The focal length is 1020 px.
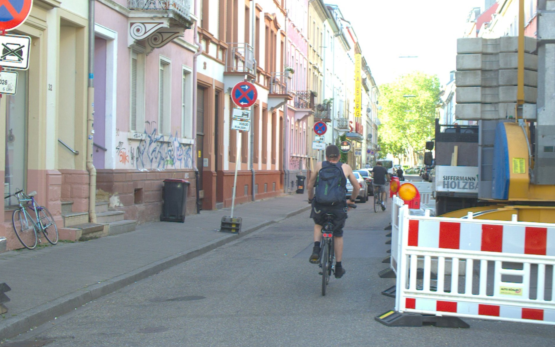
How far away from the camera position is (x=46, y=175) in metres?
16.9

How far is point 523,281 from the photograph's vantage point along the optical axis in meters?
14.4

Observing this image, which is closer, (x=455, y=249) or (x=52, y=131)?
(x=455, y=249)

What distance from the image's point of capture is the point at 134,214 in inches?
851

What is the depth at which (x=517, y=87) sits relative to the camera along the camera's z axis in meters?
17.8

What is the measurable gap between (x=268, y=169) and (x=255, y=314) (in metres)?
30.3

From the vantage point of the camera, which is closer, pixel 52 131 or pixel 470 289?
pixel 470 289

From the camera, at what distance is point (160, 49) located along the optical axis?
23414 mm

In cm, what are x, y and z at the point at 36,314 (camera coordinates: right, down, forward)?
(-245, 142, 1032)

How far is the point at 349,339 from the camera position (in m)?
9.15

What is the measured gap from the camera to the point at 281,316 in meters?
10.5

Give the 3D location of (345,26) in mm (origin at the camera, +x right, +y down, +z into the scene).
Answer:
(5216, -11228, 78176)

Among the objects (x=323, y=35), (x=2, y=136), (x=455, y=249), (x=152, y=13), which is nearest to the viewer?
(x=455, y=249)

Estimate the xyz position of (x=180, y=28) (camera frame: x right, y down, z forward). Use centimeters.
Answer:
(-222, -331, 2327)

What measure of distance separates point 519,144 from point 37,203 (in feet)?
26.0

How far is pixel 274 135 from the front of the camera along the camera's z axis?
4361 centimetres

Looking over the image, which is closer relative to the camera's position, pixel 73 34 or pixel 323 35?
pixel 73 34

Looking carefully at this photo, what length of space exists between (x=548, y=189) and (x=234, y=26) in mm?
18574

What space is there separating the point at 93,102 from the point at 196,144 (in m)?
9.15

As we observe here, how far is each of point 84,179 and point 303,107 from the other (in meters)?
34.5

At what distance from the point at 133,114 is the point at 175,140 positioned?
3838mm

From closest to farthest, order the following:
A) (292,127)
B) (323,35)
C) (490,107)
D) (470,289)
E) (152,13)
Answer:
1. (470,289)
2. (490,107)
3. (152,13)
4. (292,127)
5. (323,35)

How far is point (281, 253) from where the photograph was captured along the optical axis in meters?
18.0
